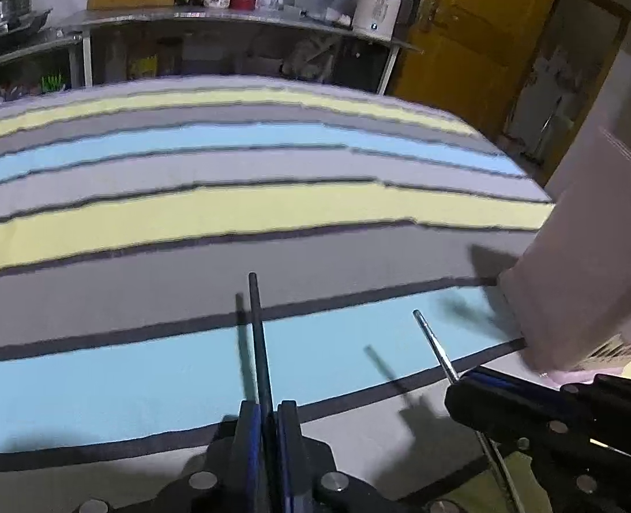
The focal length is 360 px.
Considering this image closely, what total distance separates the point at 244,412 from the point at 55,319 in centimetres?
10.3

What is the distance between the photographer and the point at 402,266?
0.212 metres

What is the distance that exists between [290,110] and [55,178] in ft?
0.776

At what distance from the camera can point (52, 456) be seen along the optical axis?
89 millimetres

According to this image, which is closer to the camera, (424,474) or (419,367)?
(424,474)

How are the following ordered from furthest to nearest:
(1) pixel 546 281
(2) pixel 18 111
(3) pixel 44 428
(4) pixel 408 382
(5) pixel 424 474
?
(2) pixel 18 111, (1) pixel 546 281, (4) pixel 408 382, (5) pixel 424 474, (3) pixel 44 428

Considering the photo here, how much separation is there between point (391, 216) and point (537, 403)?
0.558 feet

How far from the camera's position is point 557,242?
19.4cm

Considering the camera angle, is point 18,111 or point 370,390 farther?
point 18,111

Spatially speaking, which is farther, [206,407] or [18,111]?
[18,111]

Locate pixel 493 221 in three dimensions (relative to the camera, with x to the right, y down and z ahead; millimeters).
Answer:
(166, -38, 301)

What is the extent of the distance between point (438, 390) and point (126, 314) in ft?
0.503

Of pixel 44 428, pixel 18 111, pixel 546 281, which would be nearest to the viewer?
pixel 44 428

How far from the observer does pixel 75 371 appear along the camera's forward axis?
0.116 metres

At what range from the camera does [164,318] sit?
0.482ft

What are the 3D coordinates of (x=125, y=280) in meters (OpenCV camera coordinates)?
(-0.092, 0.009, 0.155)

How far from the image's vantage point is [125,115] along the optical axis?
282 mm

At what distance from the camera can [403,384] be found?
15.5cm

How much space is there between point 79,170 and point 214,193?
106 mm

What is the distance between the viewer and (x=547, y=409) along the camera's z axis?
0.308 ft

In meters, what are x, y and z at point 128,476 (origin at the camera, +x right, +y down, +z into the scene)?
(-0.066, 0.077, 0.096)

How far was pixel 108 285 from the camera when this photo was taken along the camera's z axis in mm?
150

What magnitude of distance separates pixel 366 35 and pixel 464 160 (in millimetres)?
877
